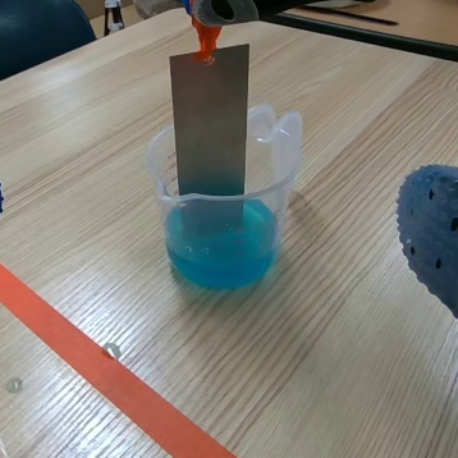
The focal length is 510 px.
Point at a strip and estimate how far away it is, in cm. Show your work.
Position in the image: (169, 426)
Edge pixels: (93, 384), (113, 359)
Apparent size = sqrt((113 - 93)^2 + (384 - 359)^2) = 32 px
Physical size ≈ 1.7 cm
Distance = focal length * physical size / apparent size = 510 * 1.7 / 32 = 27.1 cm
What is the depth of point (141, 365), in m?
0.29
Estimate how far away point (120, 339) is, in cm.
30.2
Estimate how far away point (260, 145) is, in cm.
34.0
